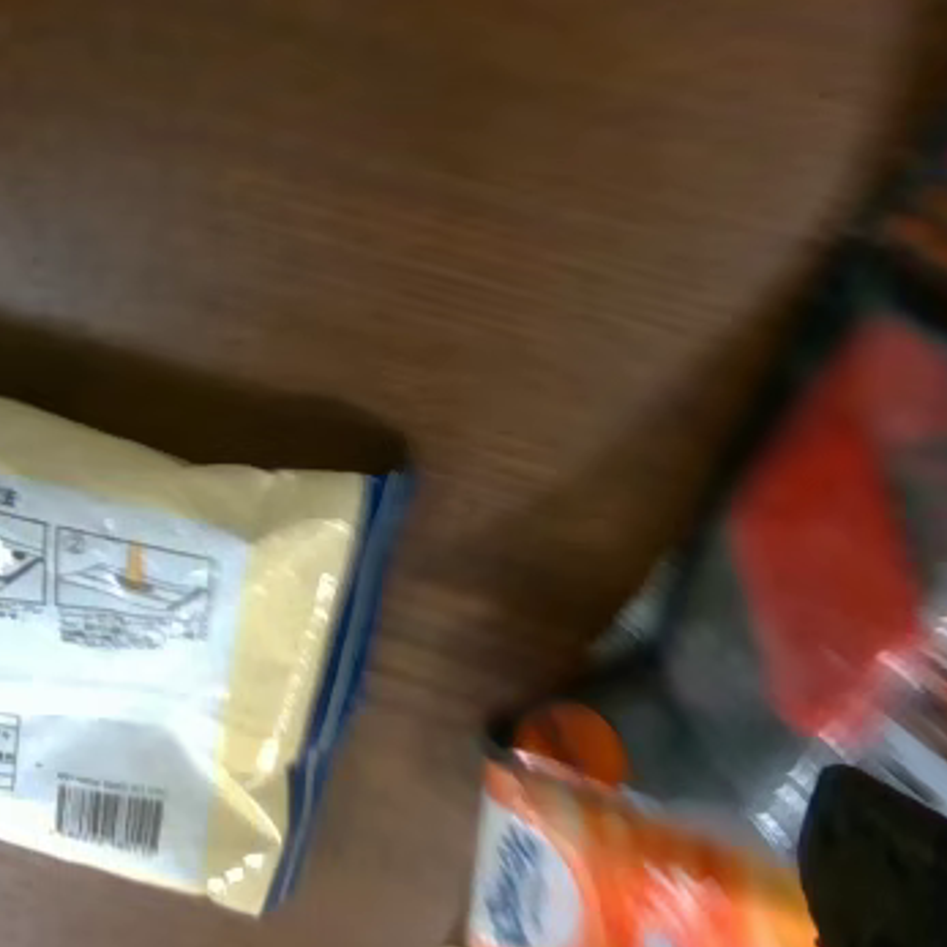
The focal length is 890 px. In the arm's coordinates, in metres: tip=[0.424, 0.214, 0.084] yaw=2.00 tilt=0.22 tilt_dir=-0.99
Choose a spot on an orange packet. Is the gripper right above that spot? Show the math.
Orange packet: pixel (615, 893)
Spot straight below the gripper: (475, 460)
Error right in the image ≈ 0.035 m
Error up in the image ≈ -0.069 m
Image right, in the arm's axes = (cos(yaw), sin(yaw)) = (cos(2.00), sin(2.00)) = (-0.416, 0.909)
Image up, in the arm's axes = (-sin(yaw), cos(yaw)) = (-0.909, -0.416)
Move = error right · image right + error up · image up = 0.035 · (-0.416, 0.909) + (-0.069) · (-0.909, -0.416) = (0.048, 0.061) m
Target = tip + move = (0.424, 0.214) + (0.048, 0.061) = (0.472, 0.275) m
Length of the move = √(0.048² + 0.061²) = 0.078 m
Lined up (within 0.02 m)? 0.078 ≥ 0.02, so no
